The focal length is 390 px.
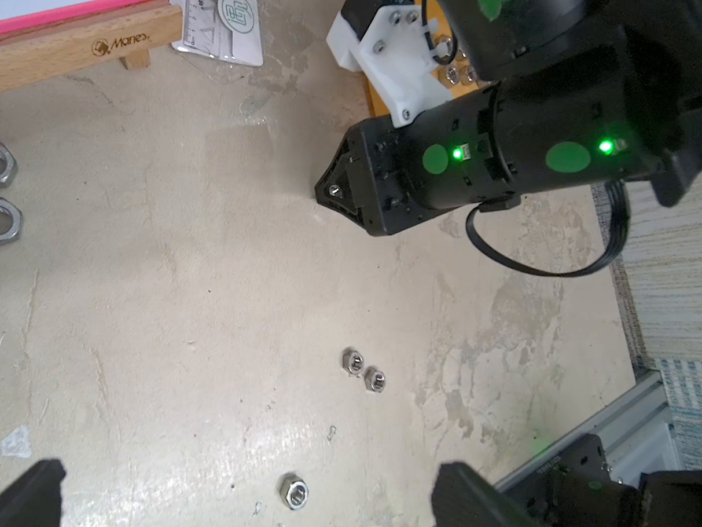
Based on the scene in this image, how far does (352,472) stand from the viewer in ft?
1.078

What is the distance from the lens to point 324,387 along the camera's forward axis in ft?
1.052

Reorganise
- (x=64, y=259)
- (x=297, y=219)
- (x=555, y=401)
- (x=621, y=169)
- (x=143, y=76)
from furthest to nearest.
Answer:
(x=555, y=401) → (x=297, y=219) → (x=143, y=76) → (x=64, y=259) → (x=621, y=169)

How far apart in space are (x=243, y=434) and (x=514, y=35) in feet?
0.856

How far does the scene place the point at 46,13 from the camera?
0.563ft

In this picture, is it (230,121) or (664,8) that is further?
(230,121)

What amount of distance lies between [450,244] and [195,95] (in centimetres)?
28.9

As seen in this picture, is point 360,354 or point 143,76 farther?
point 360,354

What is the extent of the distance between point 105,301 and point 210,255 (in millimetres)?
78

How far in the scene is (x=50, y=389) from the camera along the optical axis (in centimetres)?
19.7

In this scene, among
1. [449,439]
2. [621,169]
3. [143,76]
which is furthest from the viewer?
[449,439]

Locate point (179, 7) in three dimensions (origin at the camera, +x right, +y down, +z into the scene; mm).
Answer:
(-102, -145, 215)

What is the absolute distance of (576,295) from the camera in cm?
58.2

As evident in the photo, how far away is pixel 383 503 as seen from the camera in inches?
13.56

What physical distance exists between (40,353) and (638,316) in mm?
773

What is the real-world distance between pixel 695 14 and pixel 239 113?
249 millimetres

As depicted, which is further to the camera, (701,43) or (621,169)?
(621,169)

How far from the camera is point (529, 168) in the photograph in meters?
0.198

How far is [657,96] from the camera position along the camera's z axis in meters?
0.162

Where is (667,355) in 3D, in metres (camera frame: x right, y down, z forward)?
(0.432, 0.121, 0.681)

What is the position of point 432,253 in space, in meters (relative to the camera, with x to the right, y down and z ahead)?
(0.076, -0.010, 0.423)

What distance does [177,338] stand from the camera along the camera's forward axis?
0.815 feet

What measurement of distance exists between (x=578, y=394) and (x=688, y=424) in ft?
0.780
